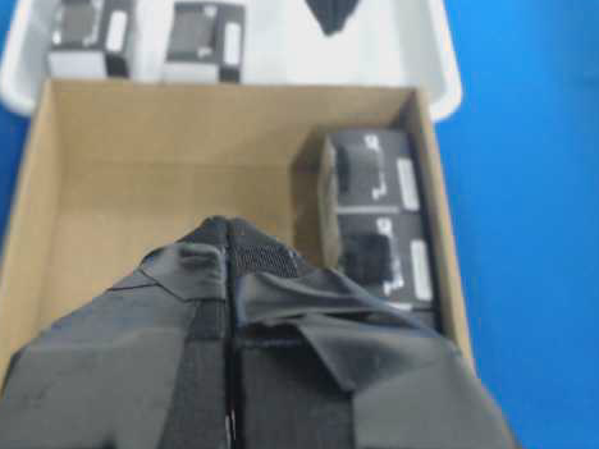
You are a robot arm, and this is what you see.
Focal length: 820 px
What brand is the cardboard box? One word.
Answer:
Unknown; the photo can't tell.
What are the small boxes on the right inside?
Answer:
They are inside the open cardboard box.
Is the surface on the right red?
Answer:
No, the surface on the right is blue.
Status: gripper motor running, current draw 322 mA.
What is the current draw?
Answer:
The current draw is 322 mA.
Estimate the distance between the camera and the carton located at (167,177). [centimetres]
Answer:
Roughly 49.3 cm.
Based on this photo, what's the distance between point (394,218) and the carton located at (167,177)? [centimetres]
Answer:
Roughly 14.7 cm.
